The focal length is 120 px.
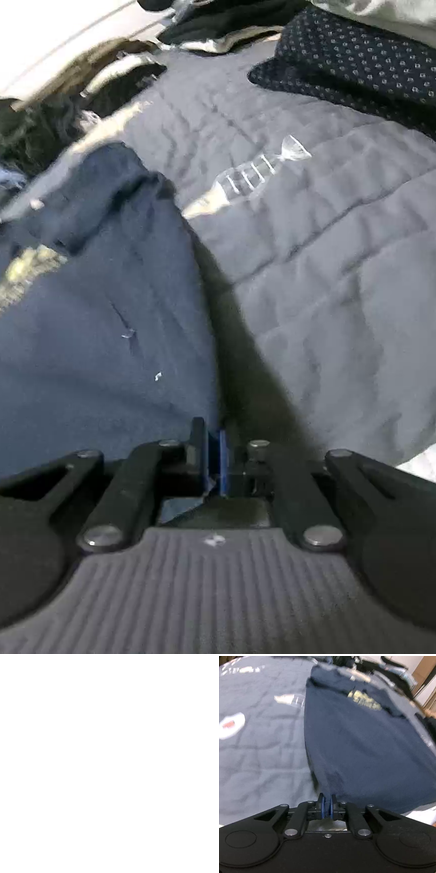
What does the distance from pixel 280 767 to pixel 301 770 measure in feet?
0.106

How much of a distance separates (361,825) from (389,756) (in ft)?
0.747

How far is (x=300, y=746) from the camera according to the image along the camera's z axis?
203 millimetres

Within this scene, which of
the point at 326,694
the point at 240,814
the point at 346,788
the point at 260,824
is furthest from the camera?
the point at 326,694

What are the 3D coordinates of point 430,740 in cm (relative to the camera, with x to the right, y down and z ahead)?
(56.0, -13.3, 49.1)

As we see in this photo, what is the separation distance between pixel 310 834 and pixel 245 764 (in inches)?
5.95

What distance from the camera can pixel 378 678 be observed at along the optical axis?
937 mm

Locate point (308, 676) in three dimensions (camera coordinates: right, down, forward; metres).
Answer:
(-0.074, -0.334, 0.380)

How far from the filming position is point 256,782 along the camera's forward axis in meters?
0.149

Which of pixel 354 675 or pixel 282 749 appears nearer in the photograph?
pixel 282 749

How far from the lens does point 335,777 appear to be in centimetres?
18.0

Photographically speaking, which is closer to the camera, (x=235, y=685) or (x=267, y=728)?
(x=267, y=728)

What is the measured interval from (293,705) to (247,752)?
15.0 cm

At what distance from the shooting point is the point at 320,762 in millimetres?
187

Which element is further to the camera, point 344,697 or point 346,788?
point 344,697

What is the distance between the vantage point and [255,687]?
0.258 meters

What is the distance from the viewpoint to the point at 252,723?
0.192 meters

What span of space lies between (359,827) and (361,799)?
0.383 feet

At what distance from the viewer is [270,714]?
216 millimetres

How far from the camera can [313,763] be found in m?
0.185

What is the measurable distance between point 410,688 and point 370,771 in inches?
47.68

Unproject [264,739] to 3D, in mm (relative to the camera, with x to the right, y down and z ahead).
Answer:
(-104, -43, 185)

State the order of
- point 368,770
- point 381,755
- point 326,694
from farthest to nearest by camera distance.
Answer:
point 326,694
point 381,755
point 368,770
